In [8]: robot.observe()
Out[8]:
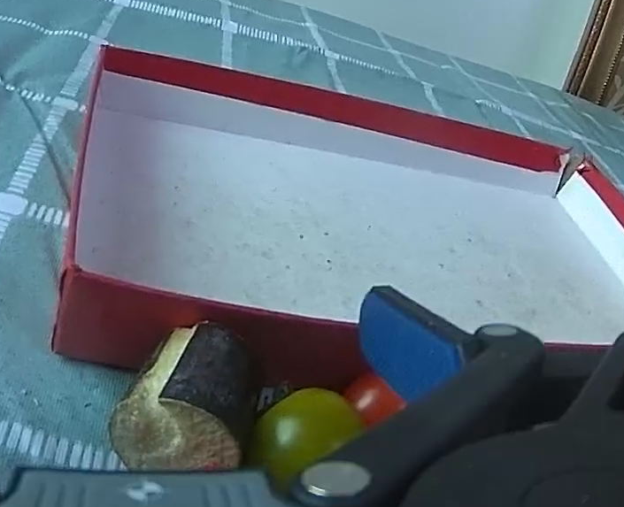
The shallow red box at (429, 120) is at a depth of 39 centimeters.
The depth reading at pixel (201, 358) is 17 centimeters.
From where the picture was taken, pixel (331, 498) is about 7 centimeters away.
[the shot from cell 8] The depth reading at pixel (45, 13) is 42 centimeters.
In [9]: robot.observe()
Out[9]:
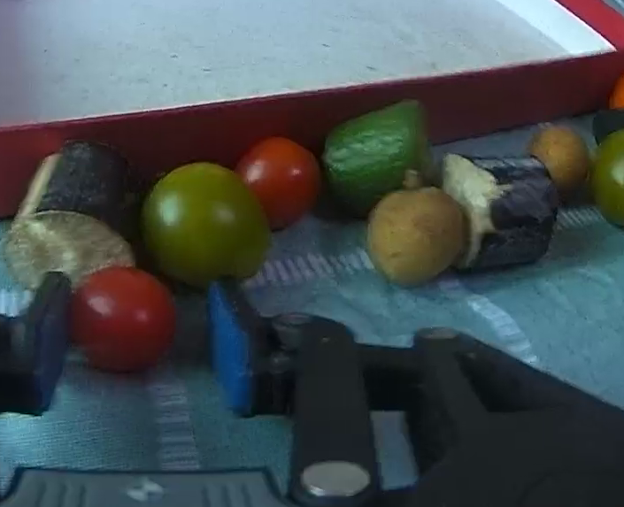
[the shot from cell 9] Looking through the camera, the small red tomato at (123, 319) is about 14 centimeters away.
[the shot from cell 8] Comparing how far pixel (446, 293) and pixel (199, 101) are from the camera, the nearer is pixel (446, 293).
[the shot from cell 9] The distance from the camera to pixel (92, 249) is 16 centimeters.
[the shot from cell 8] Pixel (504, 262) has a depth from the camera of 34 centimeters.
